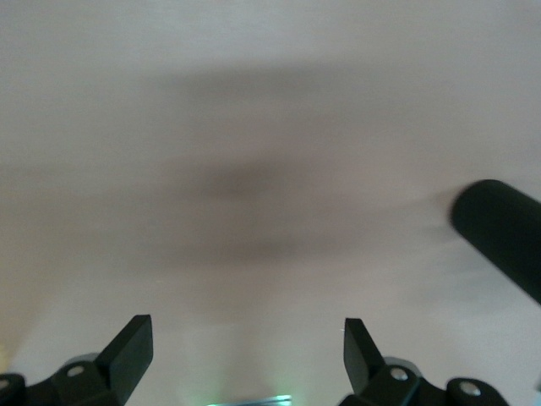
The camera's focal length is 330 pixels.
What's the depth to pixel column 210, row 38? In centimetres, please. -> approximately 34.4 centimetres
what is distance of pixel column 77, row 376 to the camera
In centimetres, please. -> approximately 10.1 centimetres
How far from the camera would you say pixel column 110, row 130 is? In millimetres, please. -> approximately 374 millimetres
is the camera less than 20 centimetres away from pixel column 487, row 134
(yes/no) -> no
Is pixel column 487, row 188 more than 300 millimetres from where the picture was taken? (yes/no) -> yes
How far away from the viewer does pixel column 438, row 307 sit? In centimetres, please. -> approximately 56.8 centimetres
